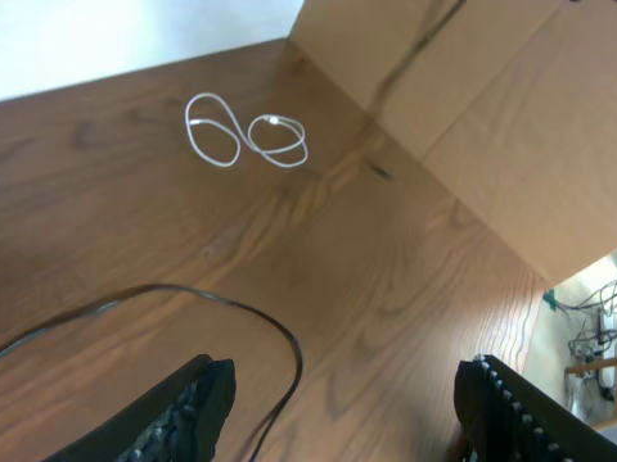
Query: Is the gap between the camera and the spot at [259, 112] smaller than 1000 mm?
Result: yes
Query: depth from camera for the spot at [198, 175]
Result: 619 mm
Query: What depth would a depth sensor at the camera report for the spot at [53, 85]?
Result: 591 mm
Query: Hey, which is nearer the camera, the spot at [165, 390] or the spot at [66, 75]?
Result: the spot at [165, 390]
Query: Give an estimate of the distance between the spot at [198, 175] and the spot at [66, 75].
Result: 215 mm
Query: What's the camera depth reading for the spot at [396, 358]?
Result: 587 mm
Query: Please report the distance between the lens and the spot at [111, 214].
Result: 527 mm
